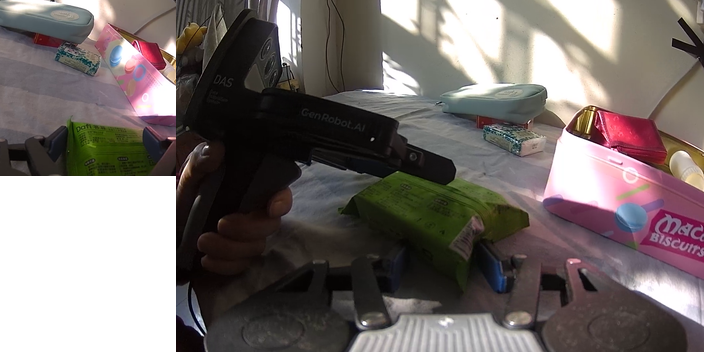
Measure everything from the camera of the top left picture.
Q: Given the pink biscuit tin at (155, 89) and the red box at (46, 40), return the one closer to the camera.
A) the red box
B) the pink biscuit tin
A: B
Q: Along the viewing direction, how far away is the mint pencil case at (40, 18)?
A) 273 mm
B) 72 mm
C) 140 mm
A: A
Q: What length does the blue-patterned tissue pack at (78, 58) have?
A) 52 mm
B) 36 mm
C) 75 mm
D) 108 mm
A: C
